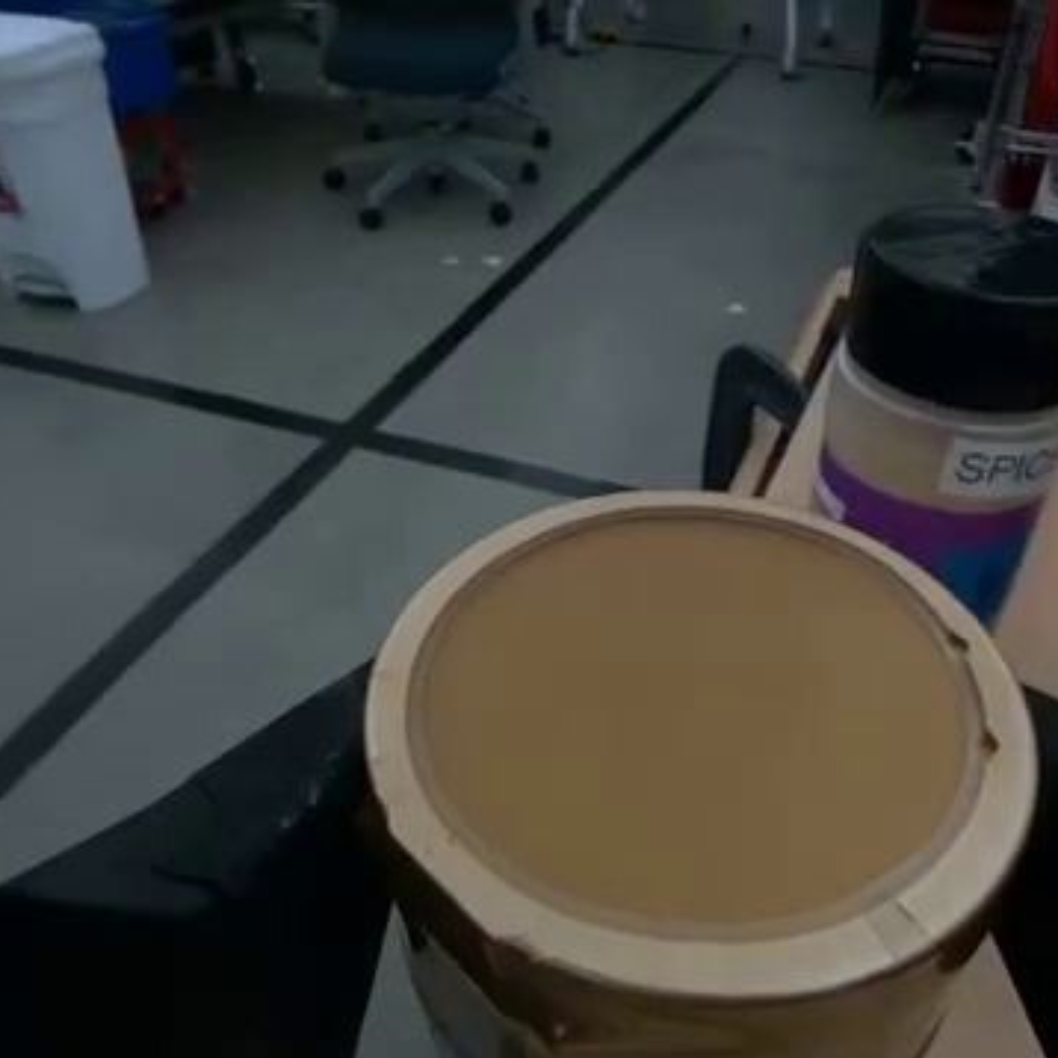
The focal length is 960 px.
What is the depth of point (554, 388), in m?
2.135
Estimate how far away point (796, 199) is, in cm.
304.0
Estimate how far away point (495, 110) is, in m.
3.430
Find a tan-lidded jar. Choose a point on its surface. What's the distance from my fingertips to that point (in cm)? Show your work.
Where the fingertips would meet: pixel (694, 707), depth: about 11.0 cm
Tan-lidded jar: pixel (695, 752), depth: about 8.6 cm
Forward = object depth - fingertip depth = 8.6 - 11.0 = -2.4 cm
Right of the fingertips: about -0.2 cm
Down from the fingertips: about 0.0 cm
Straight-line distance = sqrt(forward^2 + right^2 + down^2) = sqrt((-2.4)^2 + (-0.2)^2 + 0.0^2) = 2.4 cm
